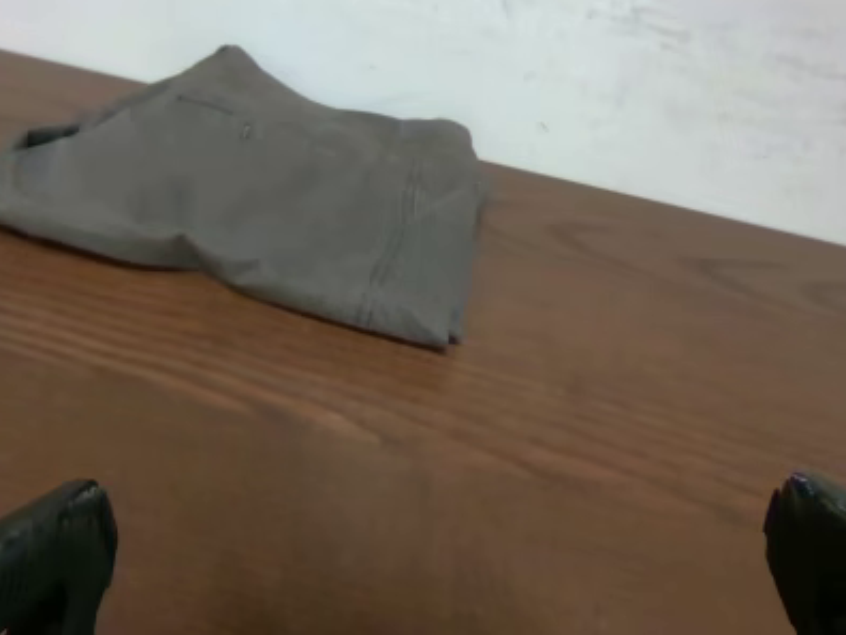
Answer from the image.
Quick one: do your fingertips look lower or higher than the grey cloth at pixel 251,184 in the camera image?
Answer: The fingertips are lower in the camera image.
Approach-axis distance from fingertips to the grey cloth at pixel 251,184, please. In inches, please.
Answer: Around 13.3in to go.
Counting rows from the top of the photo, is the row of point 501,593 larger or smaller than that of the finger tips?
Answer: The row number is larger for point 501,593.
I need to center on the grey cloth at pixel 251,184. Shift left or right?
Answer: The grey cloth at pixel 251,184? left.
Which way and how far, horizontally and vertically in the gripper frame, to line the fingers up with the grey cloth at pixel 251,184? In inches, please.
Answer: Move 4.7in left and 2.8in down.
